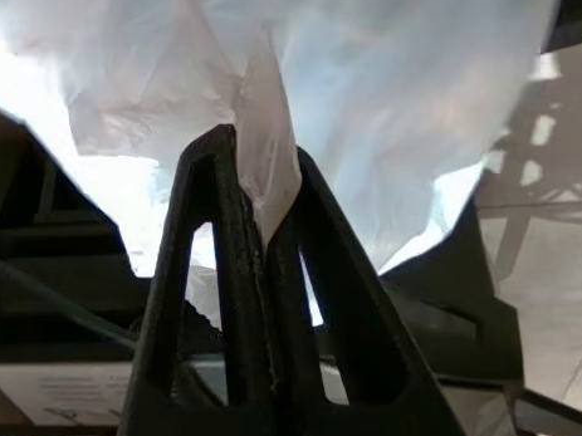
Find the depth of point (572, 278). 864 millimetres
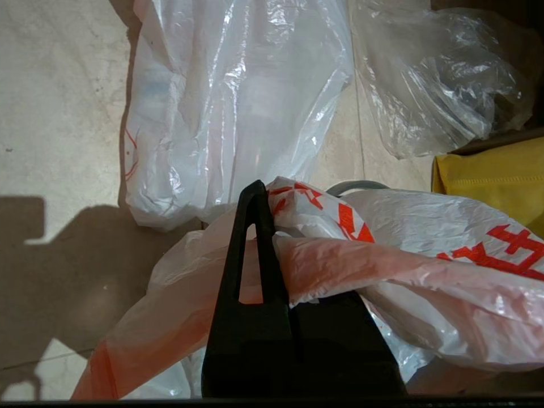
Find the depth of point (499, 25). 689 millimetres
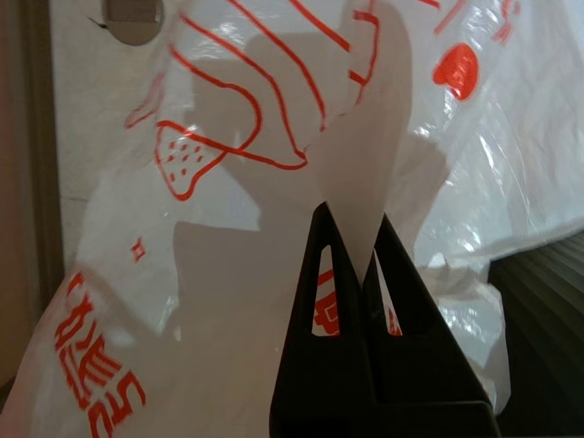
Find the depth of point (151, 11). 388 millimetres
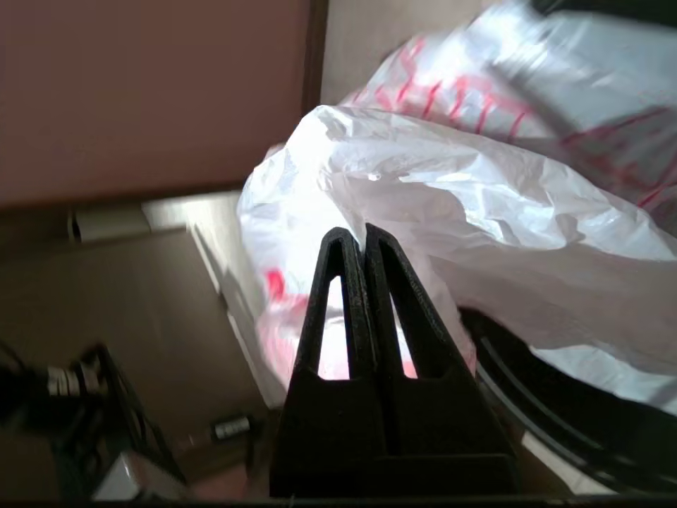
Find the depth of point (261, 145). 802 millimetres
